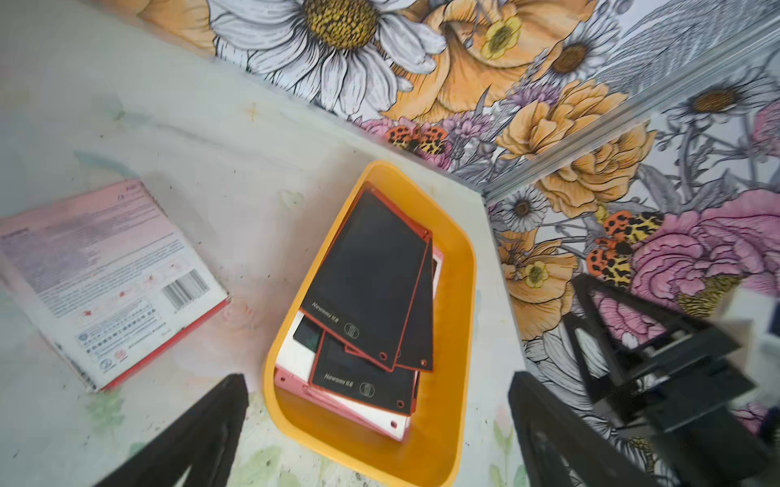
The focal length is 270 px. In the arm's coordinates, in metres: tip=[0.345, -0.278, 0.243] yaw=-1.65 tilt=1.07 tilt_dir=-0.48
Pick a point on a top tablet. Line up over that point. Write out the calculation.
Top tablet: at (371, 274)
Spot straight below the gripper: (258, 386)
Error right in the picture ≈ 0.140 m
Error up in the picture ≈ 0.132 m
Picture right, in the arm's axes = (cos(yaw), sin(yaw)) = (cos(-1.65), sin(-1.65)) = (-0.079, -0.997)
Picture up, in the arm's axes = (-sin(yaw), cos(yaw)) = (0.997, -0.079)
Move = error right × picture right + error up × picture up = 0.140 × (-0.079, -0.997) + 0.132 × (0.997, -0.079) = (0.121, -0.150) m
New position = tip + move = (0.345, -0.278) + (0.121, -0.150) = (0.466, -0.428) m
Distance to move = √(0.121² + (-0.150)²) = 0.193 m
Already lined up (within 0.02 m)? 0.193 ≥ 0.02, so no
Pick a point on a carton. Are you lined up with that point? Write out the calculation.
Carton: at (105, 283)
Spot straight below the gripper: (258, 386)
Error right in the picture ≈ -0.119 m
Error up in the picture ≈ 0.066 m
Picture right, in the arm's axes = (cos(yaw), sin(yaw)) = (cos(-1.65), sin(-1.65)) = (-0.079, -0.997)
Picture up, in the arm's axes = (-sin(yaw), cos(yaw)) = (0.997, -0.079)
Move = error right × picture right + error up × picture up = -0.119 × (-0.079, -0.997) + 0.066 × (0.997, -0.079) = (0.075, 0.113) m
New position = tip + move = (0.345, -0.278) + (0.075, 0.113) = (0.420, -0.165) m
Distance to move = √(0.075² + 0.113²) = 0.136 m
Lined up (within 0.02 m)? 0.136 ≥ 0.02, so no
